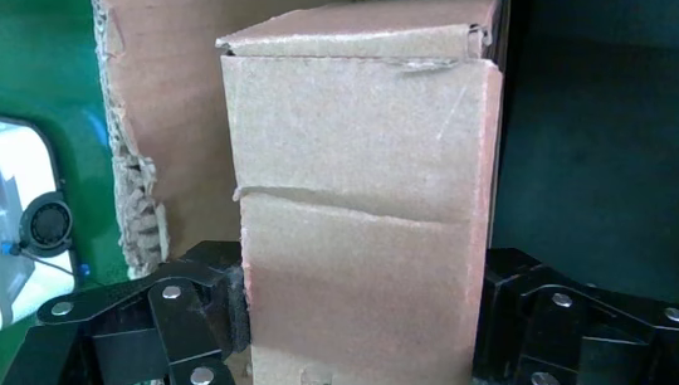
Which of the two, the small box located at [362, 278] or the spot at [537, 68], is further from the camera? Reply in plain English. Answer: Ranking the small box located at [362, 278] and the spot at [537, 68] by depth, the farther comes out as the spot at [537, 68].
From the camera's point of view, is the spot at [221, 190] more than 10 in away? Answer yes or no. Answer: no
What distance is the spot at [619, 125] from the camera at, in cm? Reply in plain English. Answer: The spot at [619, 125] is at a depth of 29.0 cm.
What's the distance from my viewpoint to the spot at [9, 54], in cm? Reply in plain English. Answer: The range from the camera to the spot at [9, 54] is 163.9 cm.
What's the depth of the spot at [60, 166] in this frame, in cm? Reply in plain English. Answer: The camera sees the spot at [60, 166] at a depth of 172.9 cm.
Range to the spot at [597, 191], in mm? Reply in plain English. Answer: The z-distance from the camera to the spot at [597, 191] is 308 mm.
